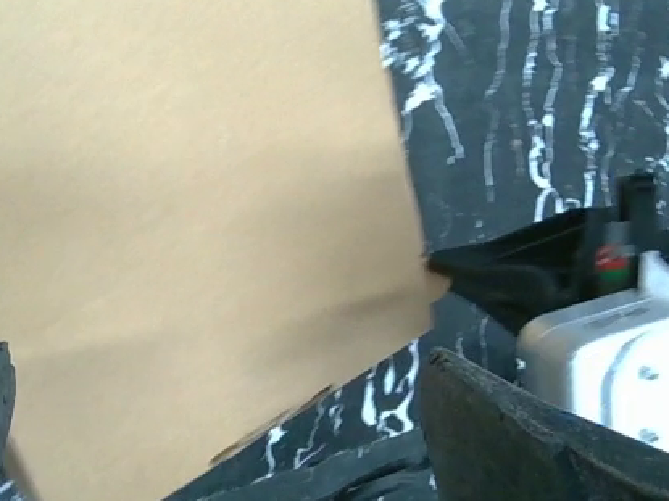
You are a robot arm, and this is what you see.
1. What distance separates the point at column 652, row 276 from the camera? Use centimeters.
It's 23.3 centimeters away.
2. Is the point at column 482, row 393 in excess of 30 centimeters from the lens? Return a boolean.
false
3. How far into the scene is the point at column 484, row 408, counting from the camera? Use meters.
It's 0.118 meters away.
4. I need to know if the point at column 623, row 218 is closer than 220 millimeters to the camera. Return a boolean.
false
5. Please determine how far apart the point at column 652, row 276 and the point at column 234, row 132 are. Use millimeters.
About 141 millimeters apart.
